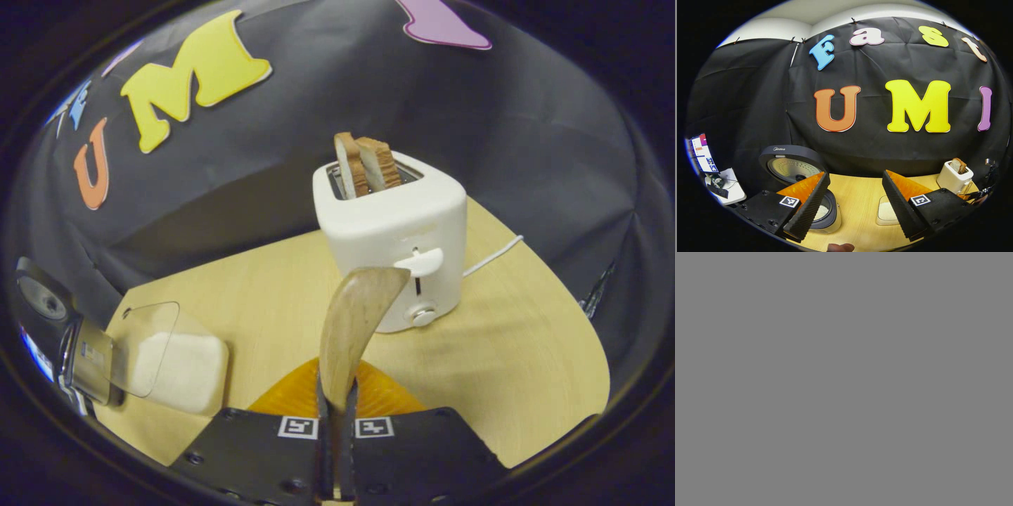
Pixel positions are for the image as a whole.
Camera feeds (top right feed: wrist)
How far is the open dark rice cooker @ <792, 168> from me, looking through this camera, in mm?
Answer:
The open dark rice cooker @ <792, 168> sits about 304 millimetres away.
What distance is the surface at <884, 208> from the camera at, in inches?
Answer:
About 11.8 inches.
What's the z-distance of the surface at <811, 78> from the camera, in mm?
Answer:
Maybe 742 millimetres.
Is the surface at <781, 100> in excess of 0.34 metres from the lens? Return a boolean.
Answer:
true
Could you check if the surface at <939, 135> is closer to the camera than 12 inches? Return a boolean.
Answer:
false
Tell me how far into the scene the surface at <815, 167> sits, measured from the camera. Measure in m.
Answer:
Approximately 0.296 metres.
